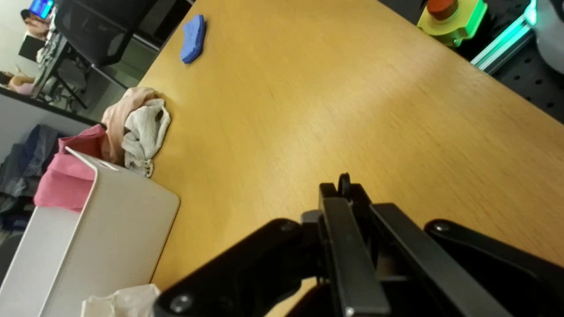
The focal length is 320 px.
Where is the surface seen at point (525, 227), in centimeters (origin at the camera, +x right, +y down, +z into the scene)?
(19.5, 5.5, 26.2)

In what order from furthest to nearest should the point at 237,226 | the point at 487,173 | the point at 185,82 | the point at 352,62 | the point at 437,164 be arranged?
1. the point at 185,82
2. the point at 237,226
3. the point at 352,62
4. the point at 437,164
5. the point at 487,173

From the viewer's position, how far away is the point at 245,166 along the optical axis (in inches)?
20.38

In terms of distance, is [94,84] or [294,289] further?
[94,84]

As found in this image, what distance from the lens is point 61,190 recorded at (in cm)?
63.6

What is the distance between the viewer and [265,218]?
0.45 meters

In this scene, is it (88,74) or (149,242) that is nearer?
(149,242)

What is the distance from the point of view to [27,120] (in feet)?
3.62

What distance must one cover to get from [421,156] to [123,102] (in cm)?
69.5

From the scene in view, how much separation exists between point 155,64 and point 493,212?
0.91m

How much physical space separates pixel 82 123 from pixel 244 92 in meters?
0.89

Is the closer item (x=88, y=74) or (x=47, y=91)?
(x=47, y=91)

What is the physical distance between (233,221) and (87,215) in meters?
0.22

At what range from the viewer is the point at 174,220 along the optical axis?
0.61 metres

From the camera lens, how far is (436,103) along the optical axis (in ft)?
1.12

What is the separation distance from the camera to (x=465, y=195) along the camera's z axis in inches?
11.70

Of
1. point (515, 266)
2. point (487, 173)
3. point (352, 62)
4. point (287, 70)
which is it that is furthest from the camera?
point (287, 70)

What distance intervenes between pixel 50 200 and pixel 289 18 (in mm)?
573

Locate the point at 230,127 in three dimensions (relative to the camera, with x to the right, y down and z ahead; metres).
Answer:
(-0.095, -0.059, 0.582)

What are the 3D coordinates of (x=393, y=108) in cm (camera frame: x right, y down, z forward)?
(12.7, -6.0, 37.3)

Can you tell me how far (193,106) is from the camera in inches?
27.72

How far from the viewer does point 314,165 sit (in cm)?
42.4

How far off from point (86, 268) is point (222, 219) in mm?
220
